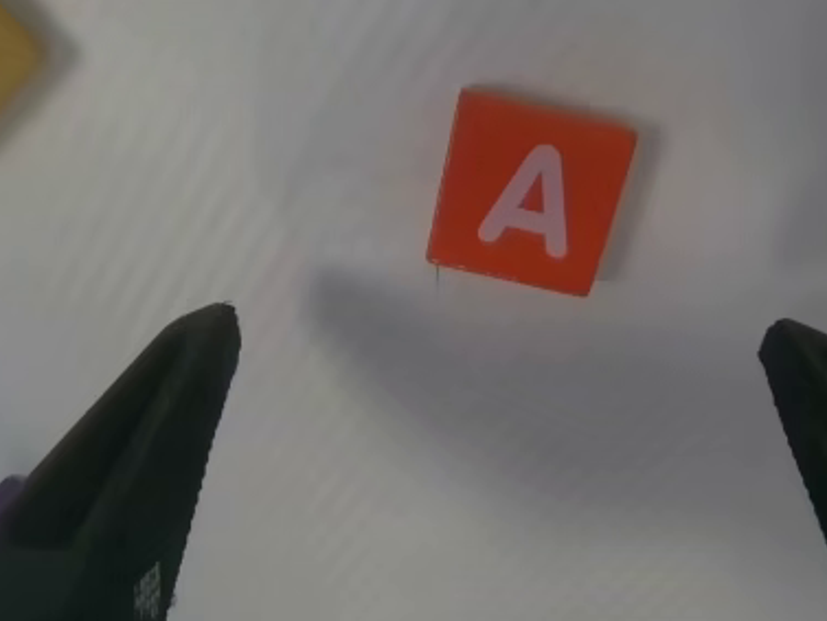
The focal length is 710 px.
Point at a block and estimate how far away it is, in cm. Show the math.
Pixel: (534, 174)
Edge pixels: (511, 279), (550, 107)
Span in pixels = sqrt((550 - 511)^2 + (279 - 107)^2) = 176 px
Real span ≈ 2.9 cm
Depth = focal length * real span / span in pixels = 710 * 2.9 / 176 = 11.7 cm
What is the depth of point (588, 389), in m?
0.152
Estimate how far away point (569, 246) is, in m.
0.123
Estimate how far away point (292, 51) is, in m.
0.128
